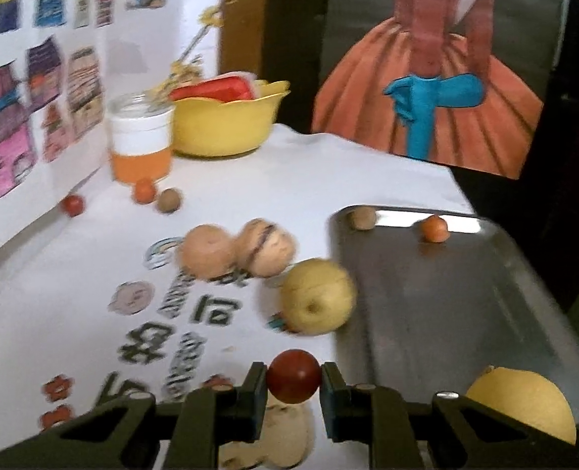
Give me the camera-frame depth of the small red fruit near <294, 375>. 13.8 centimetres
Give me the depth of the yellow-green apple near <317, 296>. 23.6 centimetres
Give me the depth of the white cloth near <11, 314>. 24.2 centimetres
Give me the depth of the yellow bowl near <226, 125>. 48.6 centimetres
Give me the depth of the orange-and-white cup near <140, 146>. 42.3 centimetres
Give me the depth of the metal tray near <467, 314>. 29.3 centimetres
